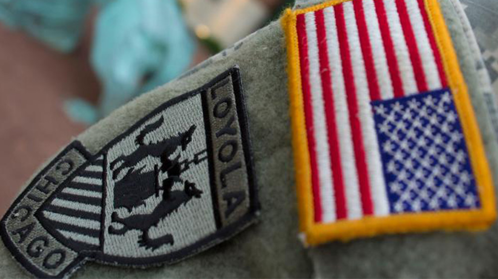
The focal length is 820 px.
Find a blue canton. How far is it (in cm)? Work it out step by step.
Location: (424, 154)
Opposite edges: (405, 97), (442, 209)
Size in pixels = sqrt((442 - 405)^2 + (209 - 97)^2) = 118 px
Real size: about 3.2 cm
Depth = focal length * real size / size in pixels = 820 * 3.2 / 118 = 22.2 cm
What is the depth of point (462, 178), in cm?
21.6
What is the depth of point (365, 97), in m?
0.236
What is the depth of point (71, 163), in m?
0.287
